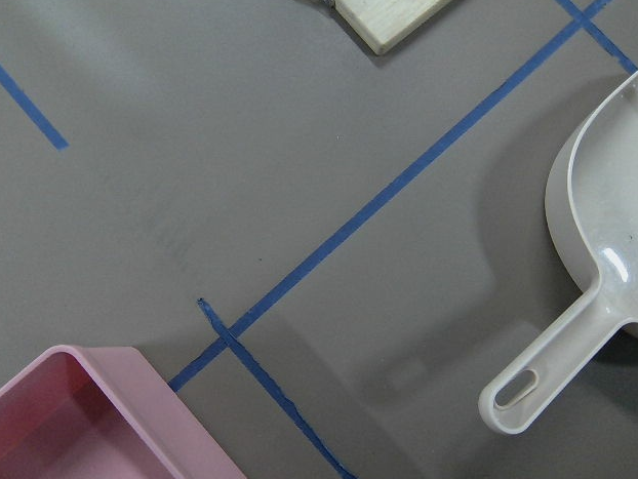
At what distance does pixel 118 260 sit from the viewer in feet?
1.245

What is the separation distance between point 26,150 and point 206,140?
14.7cm

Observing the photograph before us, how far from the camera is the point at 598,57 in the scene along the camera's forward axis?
0.403 metres

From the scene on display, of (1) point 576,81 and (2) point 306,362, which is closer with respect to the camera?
(2) point 306,362

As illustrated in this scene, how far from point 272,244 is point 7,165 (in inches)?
8.87

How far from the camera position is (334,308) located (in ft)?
1.236

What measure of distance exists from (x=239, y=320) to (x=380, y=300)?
112mm

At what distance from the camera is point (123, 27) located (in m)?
0.402

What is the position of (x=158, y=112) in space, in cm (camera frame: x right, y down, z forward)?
(-13.2, -10.5, 39.4)

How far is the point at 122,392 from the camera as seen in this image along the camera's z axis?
285mm

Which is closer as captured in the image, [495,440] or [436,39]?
[495,440]

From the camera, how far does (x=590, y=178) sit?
0.386 meters

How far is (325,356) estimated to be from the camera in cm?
37.2

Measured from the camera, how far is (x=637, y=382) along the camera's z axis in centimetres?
37.1

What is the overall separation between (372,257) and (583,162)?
18.8 centimetres

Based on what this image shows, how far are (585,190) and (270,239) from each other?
257 mm

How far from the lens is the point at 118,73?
398 millimetres

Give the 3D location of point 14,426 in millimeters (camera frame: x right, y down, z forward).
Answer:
(-210, 129, 326)

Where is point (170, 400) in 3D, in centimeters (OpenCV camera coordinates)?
(-10.8, 11.7, 34.7)

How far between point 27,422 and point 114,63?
0.940 feet

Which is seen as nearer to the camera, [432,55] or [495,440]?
[495,440]
